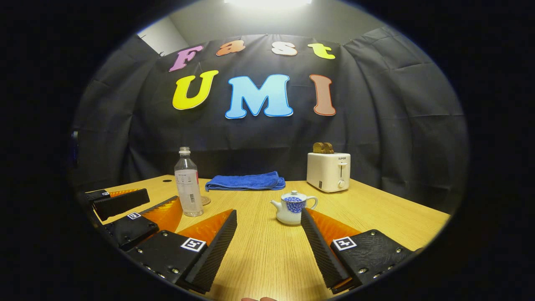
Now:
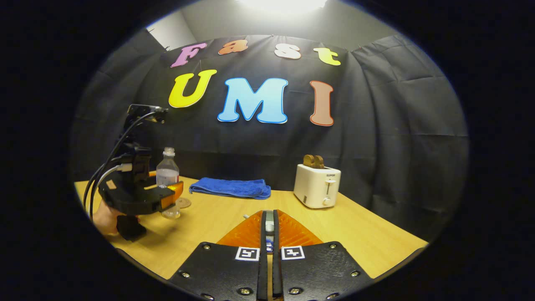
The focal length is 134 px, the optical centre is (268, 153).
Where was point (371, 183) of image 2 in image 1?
[381, 169]
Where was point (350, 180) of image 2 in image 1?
[358, 166]
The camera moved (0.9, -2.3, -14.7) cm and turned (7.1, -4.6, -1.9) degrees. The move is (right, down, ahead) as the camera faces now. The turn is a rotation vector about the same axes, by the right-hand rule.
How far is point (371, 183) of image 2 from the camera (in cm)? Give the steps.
Same point in image 1: (381, 169)
Lens distortion: too large to triangulate
Depth ≈ 55.5 cm
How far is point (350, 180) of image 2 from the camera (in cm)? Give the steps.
Same point in image 1: (358, 166)
Lens distortion: too large to triangulate
Depth ≈ 64.4 cm
